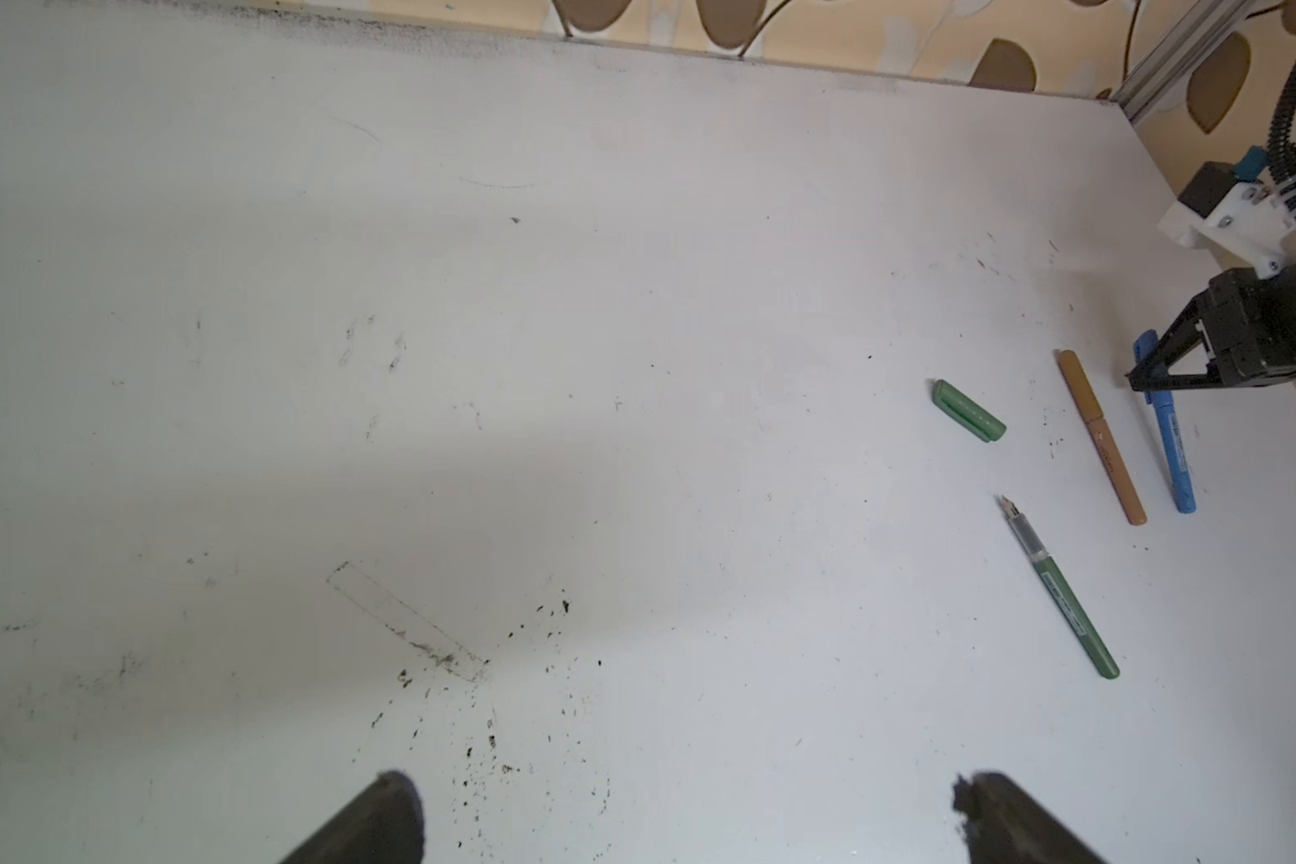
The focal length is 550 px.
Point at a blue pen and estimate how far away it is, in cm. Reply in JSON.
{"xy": [1158, 399], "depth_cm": 44.0}
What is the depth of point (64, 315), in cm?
28.0
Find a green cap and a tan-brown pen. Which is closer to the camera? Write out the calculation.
Green cap: pixel (954, 402), depth ≈ 40.1 cm
Tan-brown pen: pixel (1070, 364), depth ≈ 45.0 cm
Depths: 40.1 < 45.0
Closer: green cap
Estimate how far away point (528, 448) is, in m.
0.317
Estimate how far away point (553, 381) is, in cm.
33.6
